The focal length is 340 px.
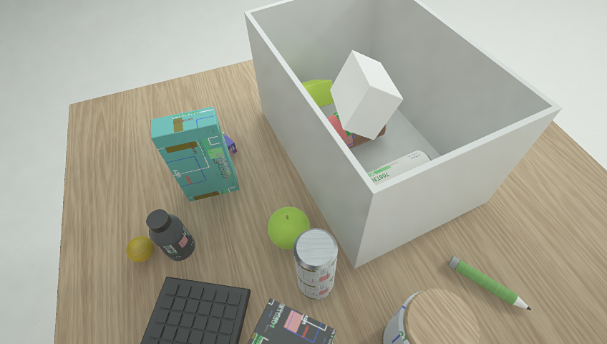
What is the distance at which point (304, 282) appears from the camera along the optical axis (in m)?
0.441

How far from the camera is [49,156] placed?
1616 mm

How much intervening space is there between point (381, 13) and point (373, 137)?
290 millimetres

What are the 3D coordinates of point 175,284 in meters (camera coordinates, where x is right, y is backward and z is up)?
(-0.189, -0.501, -0.165)

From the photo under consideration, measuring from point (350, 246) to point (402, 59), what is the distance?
14.29 inches

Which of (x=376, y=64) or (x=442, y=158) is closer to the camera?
(x=442, y=158)

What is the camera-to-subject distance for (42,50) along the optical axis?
2106 mm

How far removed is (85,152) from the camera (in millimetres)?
675

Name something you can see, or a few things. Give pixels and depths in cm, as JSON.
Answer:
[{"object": "marker", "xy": [487, 282], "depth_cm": 48.9}, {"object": "ball", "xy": [139, 249], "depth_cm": 51.4}, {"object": "box", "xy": [195, 153], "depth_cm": 50.7}]

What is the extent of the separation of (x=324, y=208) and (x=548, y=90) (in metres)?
1.784

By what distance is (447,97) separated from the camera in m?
0.560

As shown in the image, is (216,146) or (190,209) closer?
(216,146)

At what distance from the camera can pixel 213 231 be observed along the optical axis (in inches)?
22.32

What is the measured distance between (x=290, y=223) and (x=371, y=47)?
0.425 meters

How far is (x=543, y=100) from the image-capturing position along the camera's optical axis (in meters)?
0.411

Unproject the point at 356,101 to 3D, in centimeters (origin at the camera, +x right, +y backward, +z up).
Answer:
(7.2, -45.9, 9.5)

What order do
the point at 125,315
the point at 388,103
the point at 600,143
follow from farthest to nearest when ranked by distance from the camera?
the point at 600,143, the point at 125,315, the point at 388,103

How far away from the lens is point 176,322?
0.472 metres
